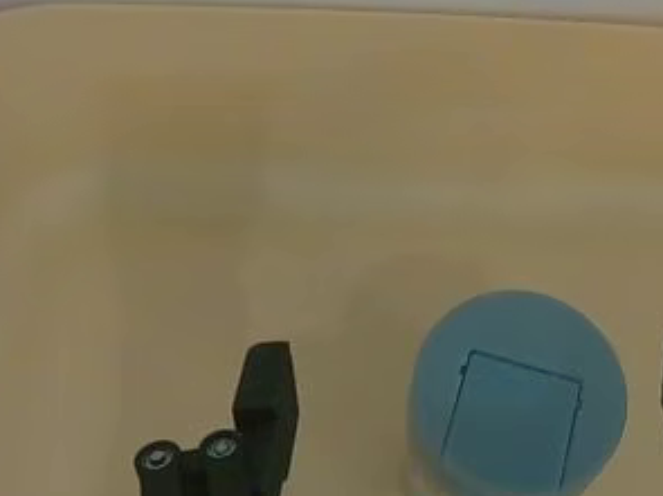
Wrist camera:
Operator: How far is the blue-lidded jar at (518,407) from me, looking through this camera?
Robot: 19.1 centimeters
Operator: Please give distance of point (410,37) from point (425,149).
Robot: 5.4 centimeters
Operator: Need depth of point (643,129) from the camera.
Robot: 29.3 centimeters
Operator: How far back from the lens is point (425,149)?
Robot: 31.3 centimeters
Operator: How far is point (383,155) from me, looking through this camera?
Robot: 31.7 centimeters
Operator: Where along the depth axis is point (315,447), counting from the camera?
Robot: 28.8 centimeters
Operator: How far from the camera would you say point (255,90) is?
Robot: 29.4 centimeters
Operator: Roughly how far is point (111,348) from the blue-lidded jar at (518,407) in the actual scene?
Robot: 15.6 centimeters
